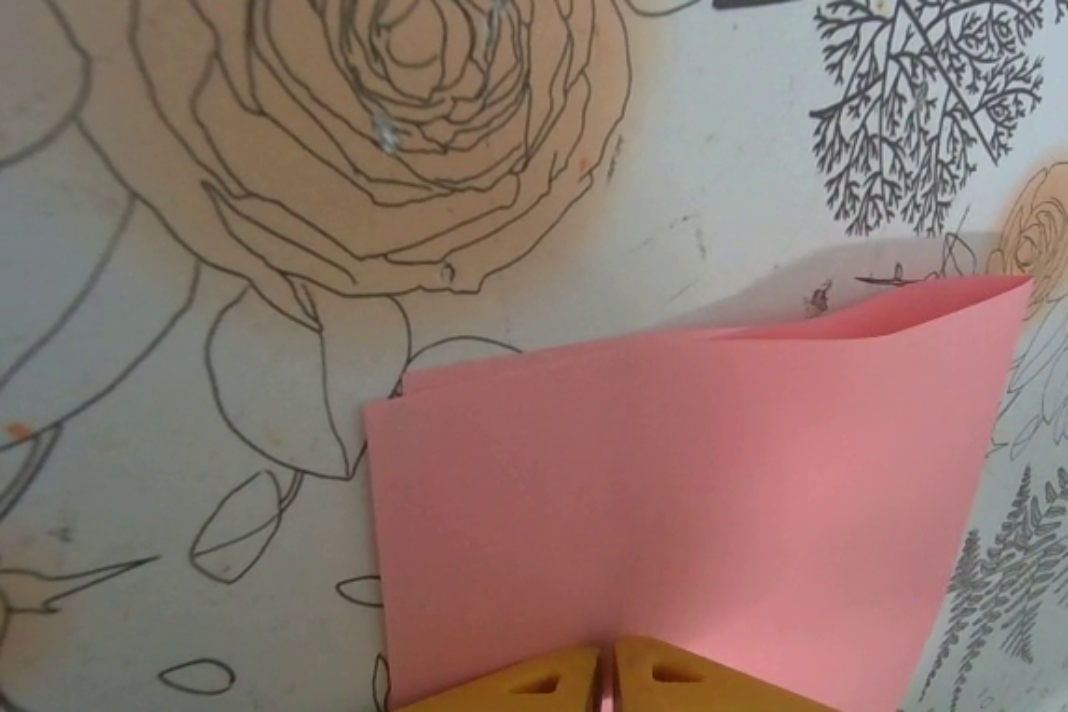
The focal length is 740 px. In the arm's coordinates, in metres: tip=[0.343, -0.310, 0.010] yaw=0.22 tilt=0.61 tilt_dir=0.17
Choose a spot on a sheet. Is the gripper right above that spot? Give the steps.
Sheet: at (690, 496)
Spot straight below the gripper: (598, 671)
Gap right in the picture ≈ 0.012 m
Gap up in the picture ≈ 0.025 m
Picture right, in the arm's axes = (cos(yaw), sin(yaw)) = (cos(0.22), sin(0.22)) = (0.976, 0.218)
Picture up, in the arm's axes = (-sin(yaw), cos(yaw)) = (-0.218, 0.976)
Move = gap right × picture right + gap up × picture up = 0.012 × (0.976, 0.218) + 0.025 × (-0.218, 0.976) = (0.006, 0.027) m
Goal = tip + move = (0.343, -0.310) + (0.006, 0.027) = (0.349, -0.283) m
Distance to move = √(0.006² + 0.027²) = 0.028 m
Lined up (within 0.02 m)? 0.028 ≥ 0.02, so no
